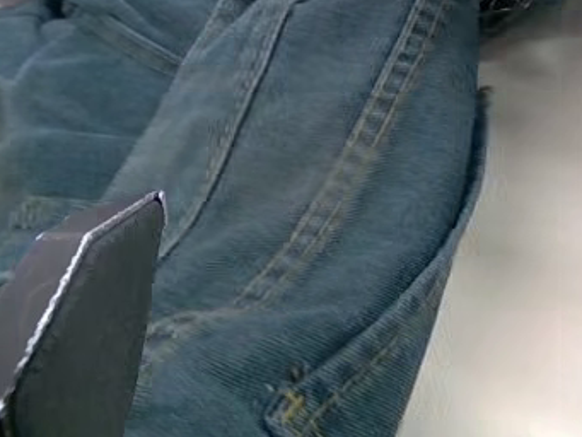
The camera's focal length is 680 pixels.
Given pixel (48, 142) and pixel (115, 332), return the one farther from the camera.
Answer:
Looking at pixel (48, 142) and pixel (115, 332), the one further back is pixel (48, 142).
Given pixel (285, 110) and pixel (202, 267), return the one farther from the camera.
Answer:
Looking at pixel (285, 110) and pixel (202, 267), the one further back is pixel (285, 110).
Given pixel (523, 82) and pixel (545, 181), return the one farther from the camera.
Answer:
Looking at pixel (523, 82) and pixel (545, 181), the one further back is pixel (523, 82).
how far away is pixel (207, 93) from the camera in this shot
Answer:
From the viewpoint of this photo, pixel (207, 93) is 252 millimetres away.
